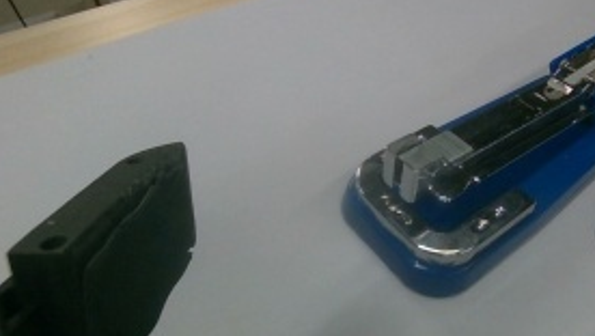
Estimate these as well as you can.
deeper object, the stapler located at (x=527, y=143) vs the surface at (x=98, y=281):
the stapler located at (x=527, y=143)
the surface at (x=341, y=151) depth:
20 cm
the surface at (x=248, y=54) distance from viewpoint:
26 cm
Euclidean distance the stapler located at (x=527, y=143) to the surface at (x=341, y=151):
8 cm
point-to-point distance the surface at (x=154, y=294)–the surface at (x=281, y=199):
10 cm
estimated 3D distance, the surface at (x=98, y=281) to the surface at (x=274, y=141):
15 cm
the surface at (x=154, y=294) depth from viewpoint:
8 cm
